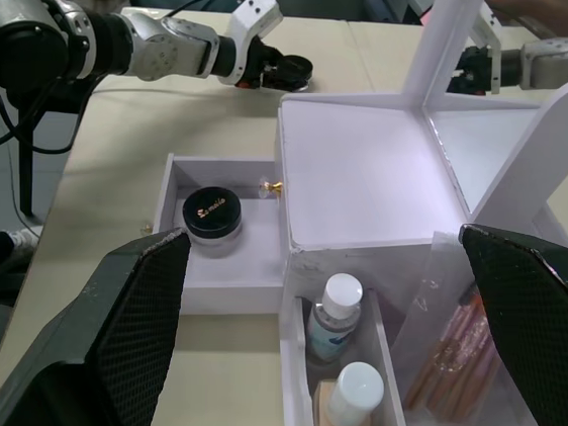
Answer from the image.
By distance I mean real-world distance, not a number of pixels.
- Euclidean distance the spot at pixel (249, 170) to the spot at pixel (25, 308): 8.9 in.
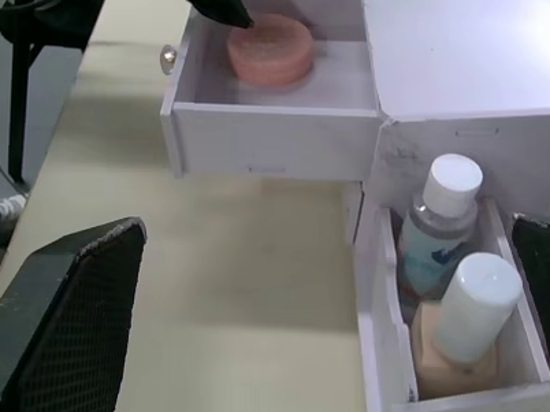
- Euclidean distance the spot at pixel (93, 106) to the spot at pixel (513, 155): 12.5 in.
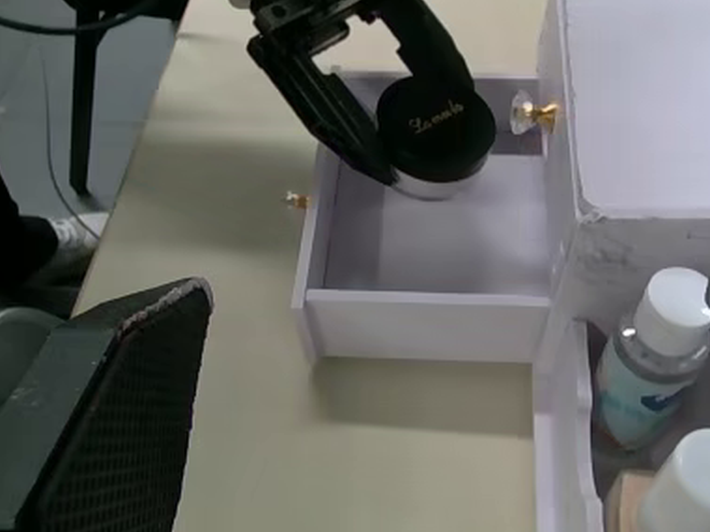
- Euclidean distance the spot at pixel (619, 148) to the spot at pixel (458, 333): 4.2 in.
